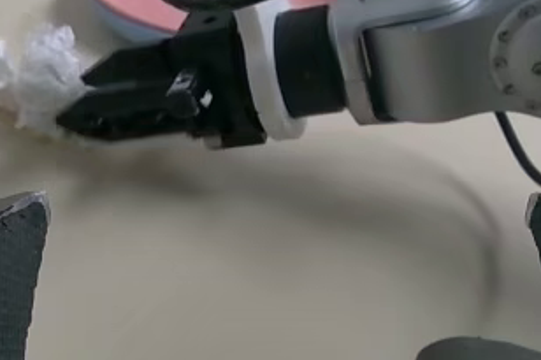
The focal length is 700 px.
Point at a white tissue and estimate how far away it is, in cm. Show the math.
Location: (32, 83)
Edges: (16, 112), (52, 27)
Size in the image = √((52 - 16)² + (112 - 27)²) = 92 px
Actual size ≈ 5.2 cm
Distance from the camera = focal length · actual size / size in the image = 700 · 5.2 / 92 = 39.6 cm
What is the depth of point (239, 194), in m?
0.34
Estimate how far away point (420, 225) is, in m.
0.33
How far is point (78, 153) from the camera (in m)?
0.35
